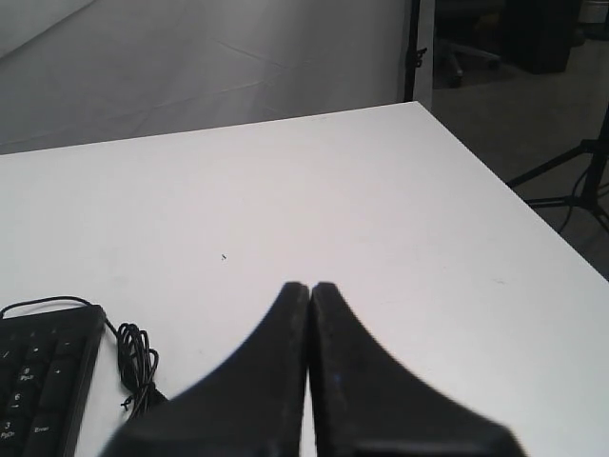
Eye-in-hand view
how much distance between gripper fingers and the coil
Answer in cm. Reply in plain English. About 25.9cm from the coil.
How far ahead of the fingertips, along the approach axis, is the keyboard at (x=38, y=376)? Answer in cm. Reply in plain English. Still 15.8cm.
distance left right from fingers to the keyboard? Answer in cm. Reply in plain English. About 17.6cm left, I think.
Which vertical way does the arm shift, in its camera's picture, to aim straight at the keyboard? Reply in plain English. It has to go down to point at the keyboard.
